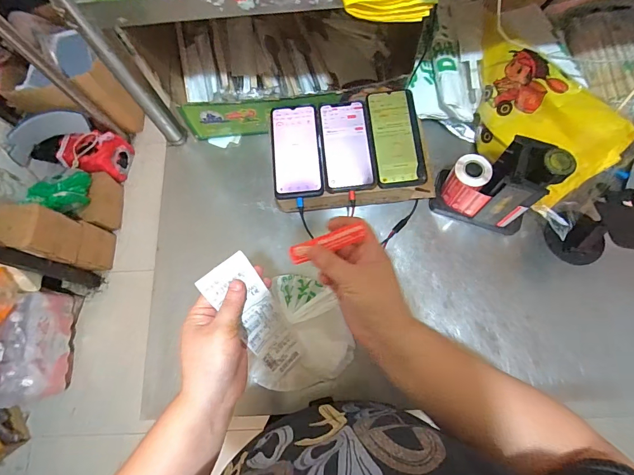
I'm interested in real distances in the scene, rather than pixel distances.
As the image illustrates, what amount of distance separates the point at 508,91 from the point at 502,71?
3.8cm

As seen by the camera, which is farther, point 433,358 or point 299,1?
point 299,1

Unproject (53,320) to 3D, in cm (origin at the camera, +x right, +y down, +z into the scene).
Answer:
(-86.5, 27.3, 116.6)

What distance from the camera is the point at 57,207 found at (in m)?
1.150

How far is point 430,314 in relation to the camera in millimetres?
552

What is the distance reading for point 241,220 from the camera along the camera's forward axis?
649 mm

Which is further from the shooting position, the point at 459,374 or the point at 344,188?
the point at 344,188

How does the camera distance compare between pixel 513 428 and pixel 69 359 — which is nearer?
pixel 513 428

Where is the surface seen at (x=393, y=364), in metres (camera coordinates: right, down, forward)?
(0.069, 0.114, 0.320)

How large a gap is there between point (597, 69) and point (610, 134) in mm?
264

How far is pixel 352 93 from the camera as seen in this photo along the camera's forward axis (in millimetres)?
581

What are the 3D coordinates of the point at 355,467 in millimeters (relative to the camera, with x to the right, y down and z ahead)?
(27, 162, 250)

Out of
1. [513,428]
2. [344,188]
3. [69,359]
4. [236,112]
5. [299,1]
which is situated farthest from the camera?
[69,359]

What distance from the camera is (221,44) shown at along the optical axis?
0.636m

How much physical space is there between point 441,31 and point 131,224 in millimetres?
1254

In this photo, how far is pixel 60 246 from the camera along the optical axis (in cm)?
109.0

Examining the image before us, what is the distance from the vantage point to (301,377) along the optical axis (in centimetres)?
48.2

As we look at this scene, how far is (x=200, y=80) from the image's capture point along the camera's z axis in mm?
626

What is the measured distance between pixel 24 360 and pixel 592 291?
1446 millimetres

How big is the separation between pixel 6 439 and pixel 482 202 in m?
1.530

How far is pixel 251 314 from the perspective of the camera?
383mm

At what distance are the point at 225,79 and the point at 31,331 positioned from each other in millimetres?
1024

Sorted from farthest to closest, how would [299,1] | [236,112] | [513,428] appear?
1. [236,112]
2. [299,1]
3. [513,428]
